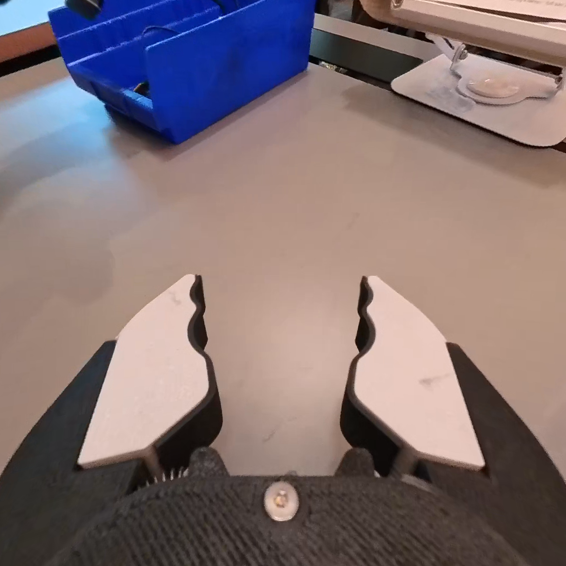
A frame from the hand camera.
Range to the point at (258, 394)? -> 7.9 inches
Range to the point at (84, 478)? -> 2.2 inches
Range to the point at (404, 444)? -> 2.4 inches
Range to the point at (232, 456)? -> 7.1 inches
